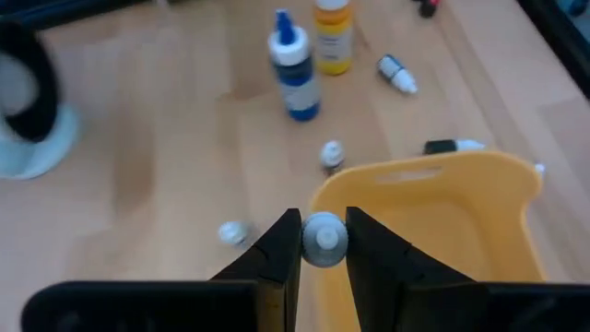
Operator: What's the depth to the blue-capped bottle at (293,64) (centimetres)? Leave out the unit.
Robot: 23.3
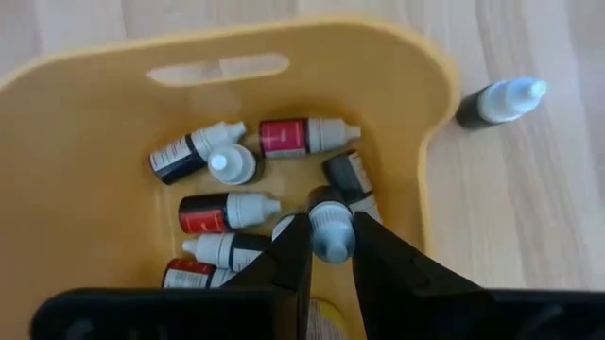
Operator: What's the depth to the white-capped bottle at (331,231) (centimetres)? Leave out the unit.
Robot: 9.3
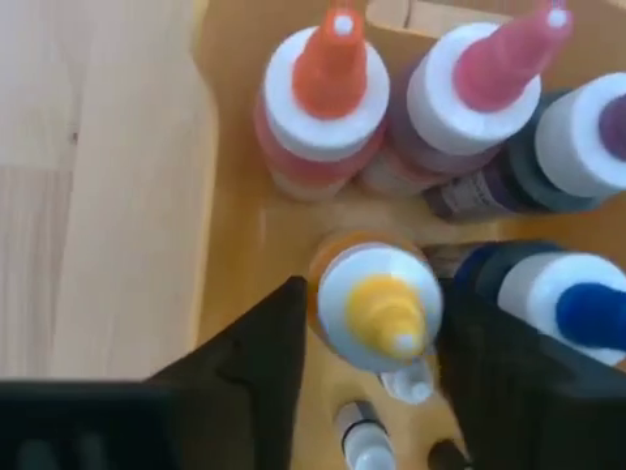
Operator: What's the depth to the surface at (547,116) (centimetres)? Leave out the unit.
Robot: 10.2
